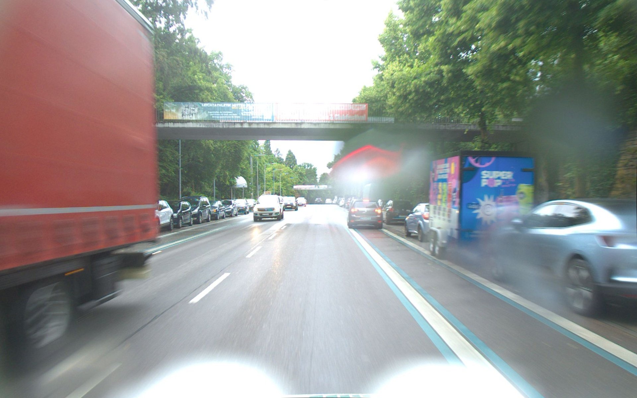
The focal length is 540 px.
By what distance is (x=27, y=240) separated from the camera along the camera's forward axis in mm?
4428

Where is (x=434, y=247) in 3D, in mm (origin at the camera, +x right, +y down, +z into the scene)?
(3035, 1361, 14720)

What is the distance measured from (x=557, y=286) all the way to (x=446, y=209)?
609cm

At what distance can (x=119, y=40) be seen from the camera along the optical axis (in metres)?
6.74

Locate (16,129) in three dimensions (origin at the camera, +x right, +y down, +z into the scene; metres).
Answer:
(-2.51, -0.52, 4.38)

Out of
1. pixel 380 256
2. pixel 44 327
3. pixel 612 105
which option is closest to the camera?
pixel 44 327

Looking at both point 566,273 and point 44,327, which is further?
point 566,273

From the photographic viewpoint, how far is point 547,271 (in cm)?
842

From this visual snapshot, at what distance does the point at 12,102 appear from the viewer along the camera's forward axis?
4.30 metres

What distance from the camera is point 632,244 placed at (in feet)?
21.8

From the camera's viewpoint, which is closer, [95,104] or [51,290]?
[51,290]

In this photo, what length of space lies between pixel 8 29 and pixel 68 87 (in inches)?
43.7

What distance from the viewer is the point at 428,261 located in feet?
43.2

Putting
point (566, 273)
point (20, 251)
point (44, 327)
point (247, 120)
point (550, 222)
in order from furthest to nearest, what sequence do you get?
point (247, 120)
point (550, 222)
point (566, 273)
point (44, 327)
point (20, 251)

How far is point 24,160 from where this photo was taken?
14.6 feet

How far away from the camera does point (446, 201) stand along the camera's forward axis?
46.1 ft

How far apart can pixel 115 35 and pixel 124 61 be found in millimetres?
420

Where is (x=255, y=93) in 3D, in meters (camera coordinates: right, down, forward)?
(-6.49, -9.23, 50.85)

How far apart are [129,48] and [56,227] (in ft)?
9.95

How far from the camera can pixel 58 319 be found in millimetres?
5105

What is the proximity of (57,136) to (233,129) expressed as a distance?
80.2 feet

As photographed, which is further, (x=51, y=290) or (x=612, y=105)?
(x=612, y=105)

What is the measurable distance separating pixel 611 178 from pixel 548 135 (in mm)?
5993
